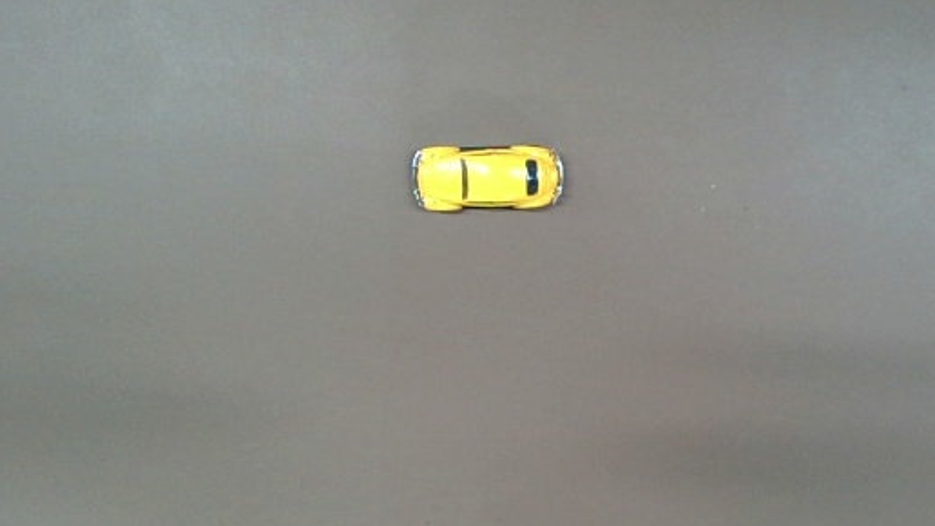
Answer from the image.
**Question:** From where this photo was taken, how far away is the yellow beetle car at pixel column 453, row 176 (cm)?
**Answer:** I'd estimate 51.6 centimetres.

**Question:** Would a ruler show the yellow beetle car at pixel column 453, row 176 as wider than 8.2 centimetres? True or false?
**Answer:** false

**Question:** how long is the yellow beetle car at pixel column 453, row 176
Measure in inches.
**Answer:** Looks like 4.4 inches.

